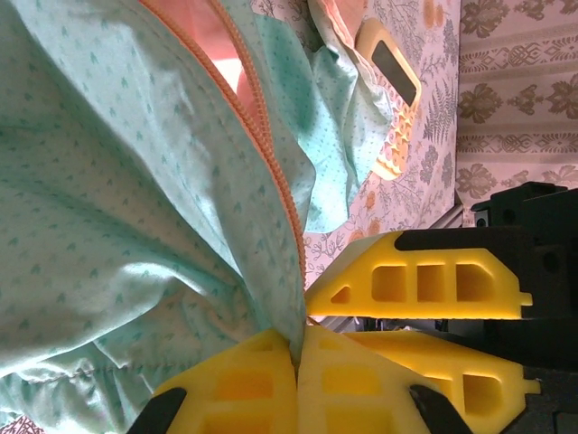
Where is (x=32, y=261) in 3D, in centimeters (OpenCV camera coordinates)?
(-8.7, 1.5, 11.6)

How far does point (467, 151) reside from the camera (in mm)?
649

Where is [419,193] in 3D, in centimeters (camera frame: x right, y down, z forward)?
(18.5, -3.6, 51.0)

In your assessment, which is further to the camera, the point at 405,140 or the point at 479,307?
the point at 405,140

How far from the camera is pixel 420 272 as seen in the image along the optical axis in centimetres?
10.3

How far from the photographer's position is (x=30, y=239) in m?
0.118

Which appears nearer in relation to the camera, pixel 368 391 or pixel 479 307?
pixel 368 391

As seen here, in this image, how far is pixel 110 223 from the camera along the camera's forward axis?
0.126 metres

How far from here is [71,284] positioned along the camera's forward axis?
0.116 meters

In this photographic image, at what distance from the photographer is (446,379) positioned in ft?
0.320

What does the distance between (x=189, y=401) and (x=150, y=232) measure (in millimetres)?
77

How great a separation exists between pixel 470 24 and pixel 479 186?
28.0 centimetres

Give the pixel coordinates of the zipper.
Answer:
(262,127)

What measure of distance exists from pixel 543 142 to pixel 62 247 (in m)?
0.676

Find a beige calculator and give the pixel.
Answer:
[393, 90]

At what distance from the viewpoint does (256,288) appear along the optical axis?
86 mm

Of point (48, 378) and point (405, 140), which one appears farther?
point (405, 140)

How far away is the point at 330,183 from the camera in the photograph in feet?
0.917
